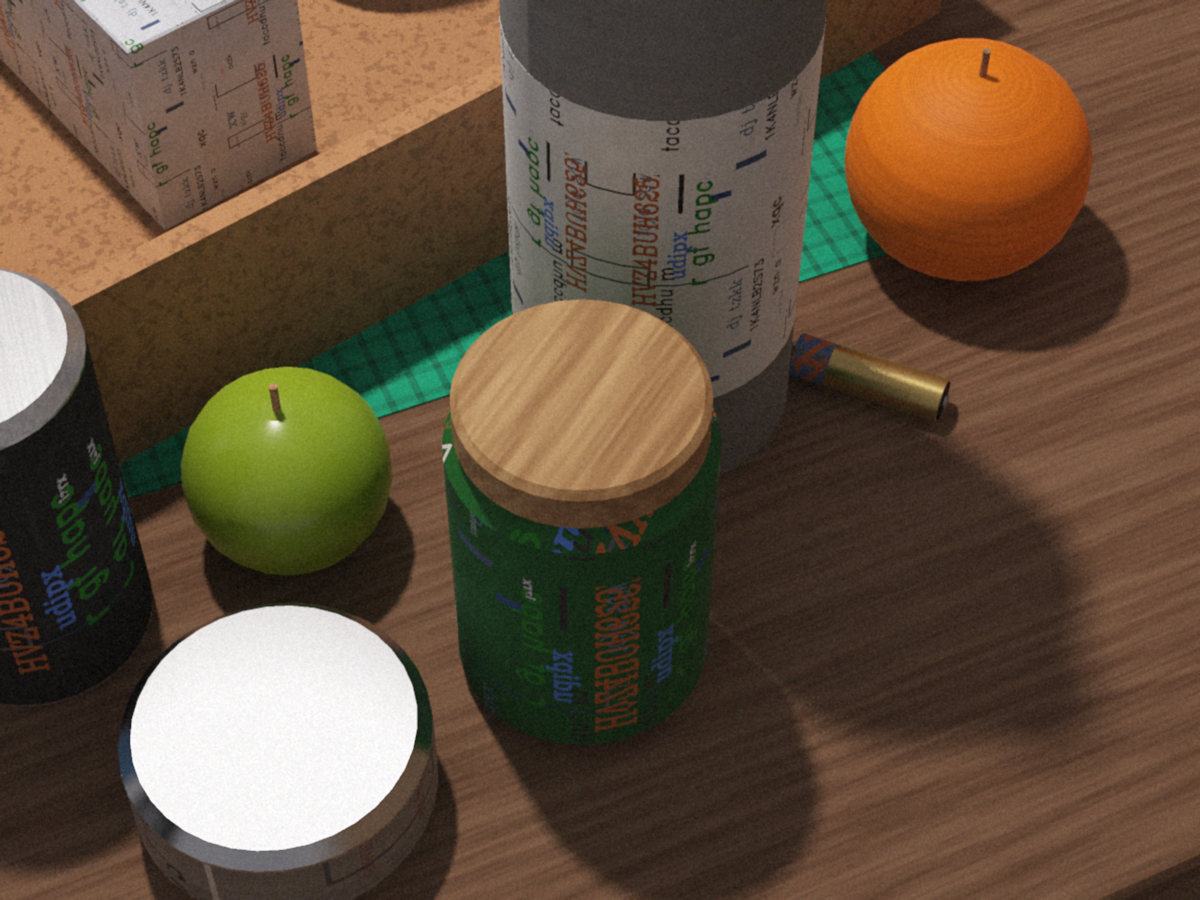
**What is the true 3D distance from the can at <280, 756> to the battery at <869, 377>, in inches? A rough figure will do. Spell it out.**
Nine inches.

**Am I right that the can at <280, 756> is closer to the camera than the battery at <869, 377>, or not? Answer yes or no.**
Yes.

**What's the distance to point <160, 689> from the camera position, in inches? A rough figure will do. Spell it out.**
Twenty-four inches.

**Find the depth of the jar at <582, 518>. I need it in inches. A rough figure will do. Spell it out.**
Twenty-two inches.

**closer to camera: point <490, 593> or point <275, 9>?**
Point <490, 593>.

